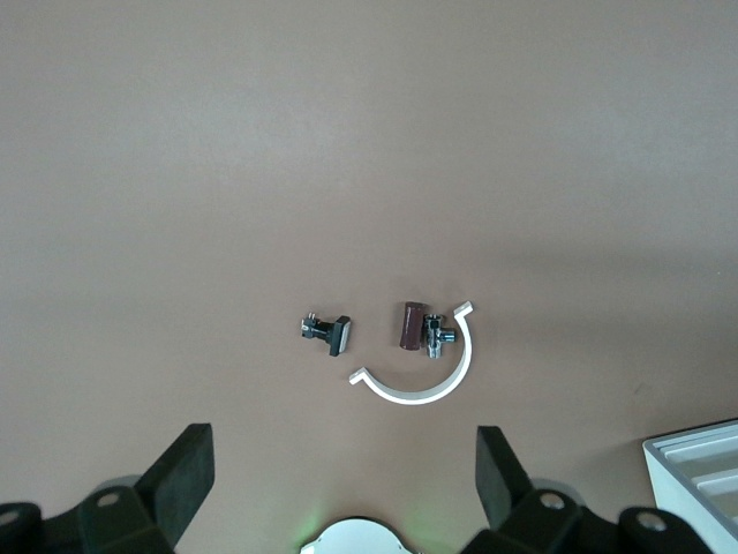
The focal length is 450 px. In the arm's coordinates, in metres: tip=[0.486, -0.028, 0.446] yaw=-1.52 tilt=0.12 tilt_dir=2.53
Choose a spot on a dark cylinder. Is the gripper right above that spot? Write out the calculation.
Dark cylinder: pixel (411, 337)
Spot straight below the gripper: (389, 267)
Error right in the image: about 0.029 m
Error up in the image: about -0.092 m
Image right, in the arm's axes = (cos(yaw), sin(yaw)) = (cos(-1.52), sin(-1.52)) = (0.051, -0.999)
Image up, in the arm's axes = (-sin(yaw), cos(yaw)) = (0.999, 0.051)
Move = error right * image right + error up * image up = 0.029 * (0.051, -0.999) + (-0.092) * (0.999, 0.051) = (-0.090, -0.034) m
Goal = tip + move = (0.486, -0.028) + (-0.090, -0.034) = (0.396, -0.062) m
Length of the move = sqrt((-0.090)^2 + (-0.034)^2) = 0.096 m
Lined up (within 0.02 m)? 0.096 >= 0.02, so no
